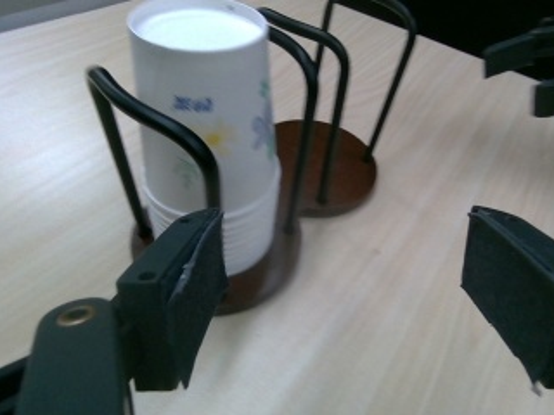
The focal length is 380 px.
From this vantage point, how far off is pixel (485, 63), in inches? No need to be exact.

Around 11in.

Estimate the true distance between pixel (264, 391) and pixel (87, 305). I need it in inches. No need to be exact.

Around 6in.

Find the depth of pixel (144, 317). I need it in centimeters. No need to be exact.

Around 7cm.

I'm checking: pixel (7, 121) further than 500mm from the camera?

No.

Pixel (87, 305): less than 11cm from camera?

Yes.

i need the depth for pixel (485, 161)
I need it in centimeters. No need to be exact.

Around 34cm.

